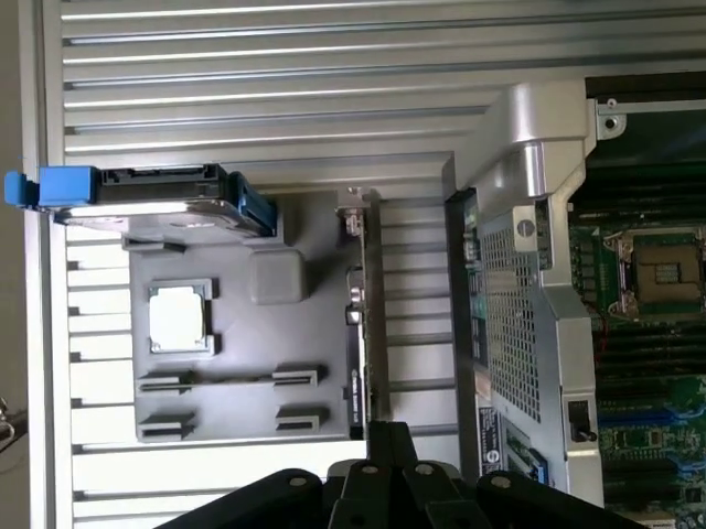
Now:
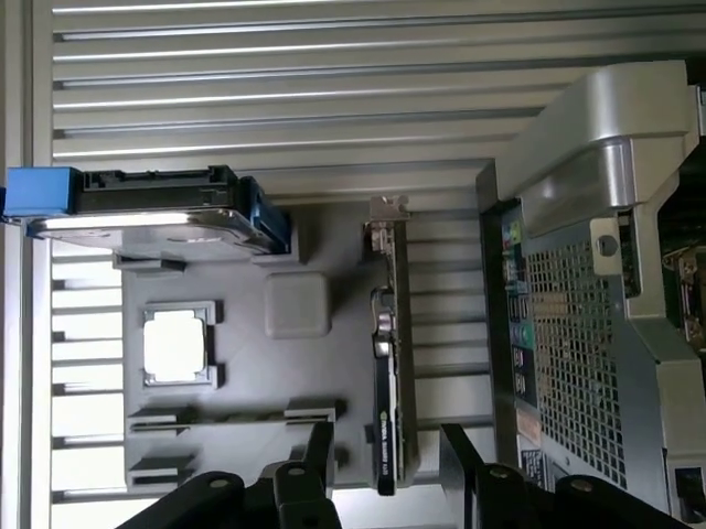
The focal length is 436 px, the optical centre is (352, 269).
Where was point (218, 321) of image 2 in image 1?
[215, 296]
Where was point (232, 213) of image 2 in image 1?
[223, 203]
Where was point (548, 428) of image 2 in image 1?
[495, 384]
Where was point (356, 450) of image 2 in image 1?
[336, 408]
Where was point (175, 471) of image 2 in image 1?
[179, 425]
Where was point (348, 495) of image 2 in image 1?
[329, 447]
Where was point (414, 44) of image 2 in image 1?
[388, 47]
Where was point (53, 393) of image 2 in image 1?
[71, 361]
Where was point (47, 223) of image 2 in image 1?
[72, 211]
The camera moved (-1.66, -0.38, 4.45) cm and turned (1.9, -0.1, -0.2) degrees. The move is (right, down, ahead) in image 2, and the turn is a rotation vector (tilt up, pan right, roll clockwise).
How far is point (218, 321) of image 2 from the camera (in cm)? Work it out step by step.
Match in image 1: (215, 296)
Lens distortion: small
Corrected for the turn = (215, 296) rotated by (-1.9, 0.1, 0.2) degrees = (215, 310)
Disparity in y = 310 - 321 = -11 px
Pixels from centre = 310 - 269 = 41 px
Depth = (focal length * move down - pixels from centre * move ahead) / disparity = (436 * (-0.38) - 41 * 4.45) / (-11) = (-165.68 - 182.45) / (-11) = -348.13 / (-11) = 31.6 cm
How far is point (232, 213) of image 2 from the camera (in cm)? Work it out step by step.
Match in image 1: (223, 203)
Lens distortion: small
Corrected for the turn = (223, 203) rotated by (-1.9, 0.1, 0.2) degrees = (225, 217)
Disparity in x = 225 - 232 = -7 px, too small to triangulate
Depth ≈ 19.0 cm
